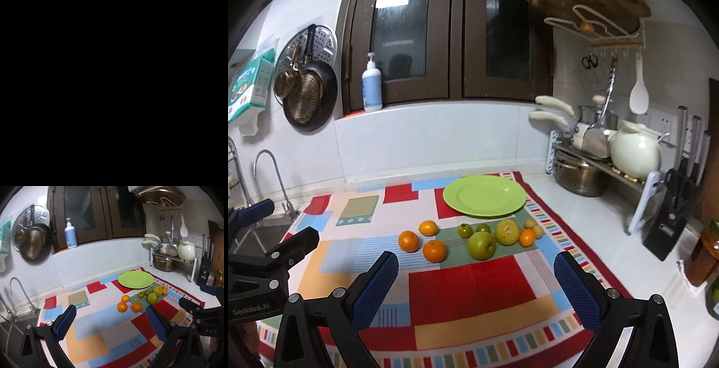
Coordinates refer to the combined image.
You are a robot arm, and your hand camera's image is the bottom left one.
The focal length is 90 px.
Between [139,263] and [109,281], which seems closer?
[109,281]

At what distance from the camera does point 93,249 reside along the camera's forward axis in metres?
0.475

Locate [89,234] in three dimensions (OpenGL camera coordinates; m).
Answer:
(-0.142, 0.299, -0.488)

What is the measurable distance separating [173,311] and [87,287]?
18.58 inches

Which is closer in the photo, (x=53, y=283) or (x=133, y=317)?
(x=133, y=317)

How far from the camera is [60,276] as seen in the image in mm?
447

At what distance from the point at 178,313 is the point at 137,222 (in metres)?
0.725

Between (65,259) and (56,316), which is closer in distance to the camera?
(56,316)

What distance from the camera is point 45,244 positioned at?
306mm

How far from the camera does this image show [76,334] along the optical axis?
0.795 feet

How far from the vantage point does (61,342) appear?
206 mm

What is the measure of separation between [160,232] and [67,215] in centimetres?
75.9

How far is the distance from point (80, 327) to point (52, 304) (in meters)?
0.257

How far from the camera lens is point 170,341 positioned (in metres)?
0.041

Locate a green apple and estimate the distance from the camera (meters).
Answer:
(152,298), 0.309 meters

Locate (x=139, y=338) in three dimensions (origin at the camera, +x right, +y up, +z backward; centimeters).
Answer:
(8.7, -17.5, -21.1)

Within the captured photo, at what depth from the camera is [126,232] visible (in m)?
0.588

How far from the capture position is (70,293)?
46.7 cm
